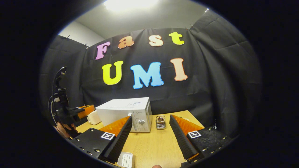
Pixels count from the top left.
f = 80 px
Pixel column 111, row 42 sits 34 inches from the camera.
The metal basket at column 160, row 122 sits 19 inches from the camera.
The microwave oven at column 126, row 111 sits 17 inches from the camera.
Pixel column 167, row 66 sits 32 inches from the camera.
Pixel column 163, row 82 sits 32 inches from the camera.
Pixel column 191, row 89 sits 30 inches from the camera.
